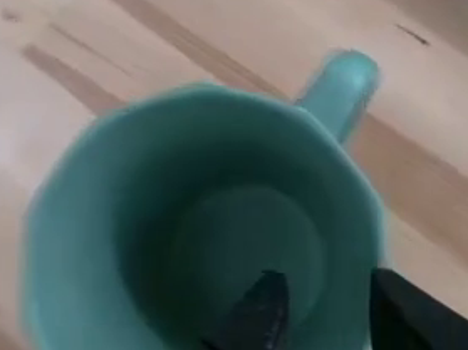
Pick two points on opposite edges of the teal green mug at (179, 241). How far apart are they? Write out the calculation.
True span ≈ 8.5 cm
Edges: (26, 241), (383, 241)
Apparent span = 383 - 26 = 357 px
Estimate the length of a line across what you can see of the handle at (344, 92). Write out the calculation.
True span ≈ 1.6 cm
Edges: (318, 74), (365, 106)
Apparent span = √((365 - 318)² + (106 - 74)²) = 57 px
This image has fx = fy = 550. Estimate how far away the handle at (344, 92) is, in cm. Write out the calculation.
Depth = focal length · true span / apparent span = 550 · 1.6 / 57 = 15.4 cm
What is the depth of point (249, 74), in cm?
23.4
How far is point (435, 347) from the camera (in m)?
0.07
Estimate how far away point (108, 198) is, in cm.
14.6
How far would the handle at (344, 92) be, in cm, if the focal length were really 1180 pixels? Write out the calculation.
Depth = focal length · true span / apparent span = 1180 · 1.6 / 57 = 33.1 cm
